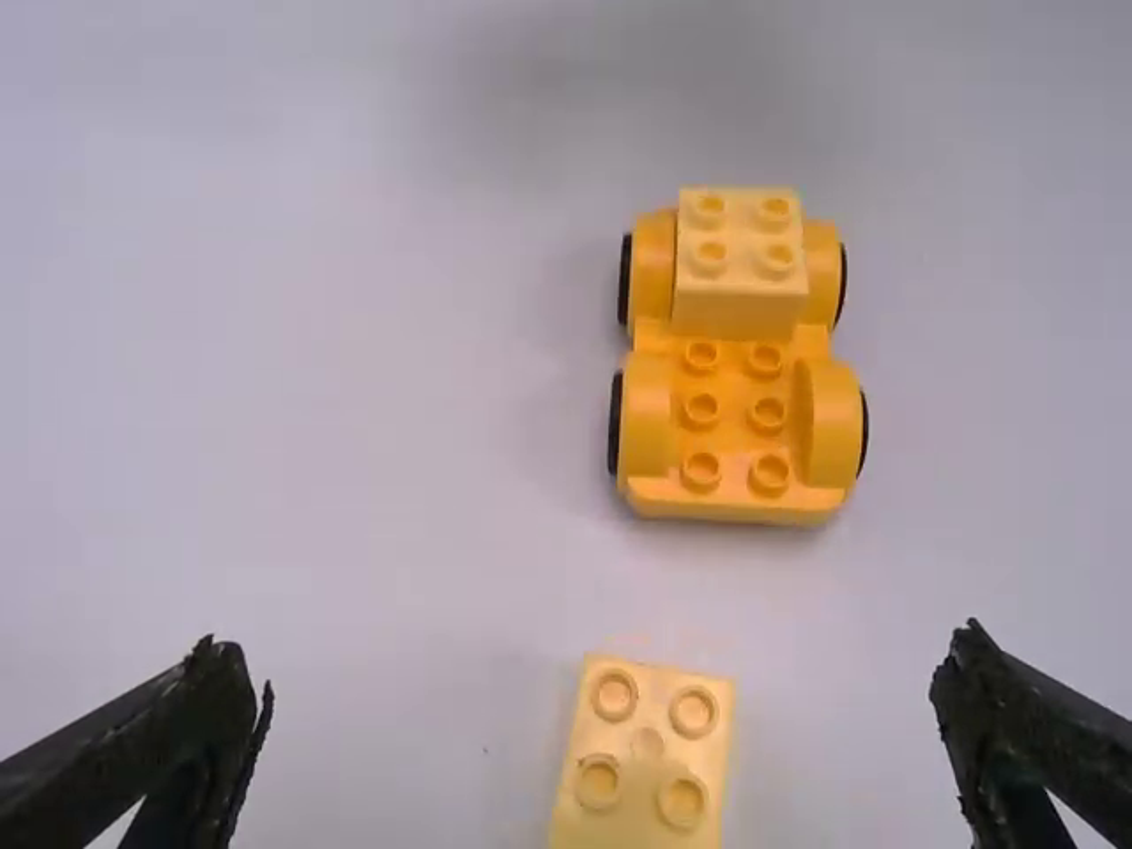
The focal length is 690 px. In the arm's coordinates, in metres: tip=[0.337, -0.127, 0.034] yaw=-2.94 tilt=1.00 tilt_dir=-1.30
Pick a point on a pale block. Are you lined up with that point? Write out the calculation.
Pale block: at (741, 266)
Spot straight below the gripper: (612, 732)
Error right in the image ≈ 0.036 m
Error up in the image ≈ 0.102 m
Image right, in the arm's axes = (cos(yaw), sin(yaw)) = (cos(-2.94), sin(-2.94)) = (-0.980, -0.200)
Image up, in the arm's axes = (-sin(yaw), cos(yaw)) = (0.200, -0.980)
Move = error right × image right + error up × image up = 0.036 × (-0.980, -0.200) + 0.102 × (0.200, -0.980) = (-0.015, -0.107) m
New position = tip + move = (0.337, -0.127) + (-0.015, -0.107) = (0.322, -0.234) m
Length of the move = √((-0.015)² + (-0.107)²) = 0.108 m
Lined up (within 0.02 m)? 0.108 ≥ 0.02, so no
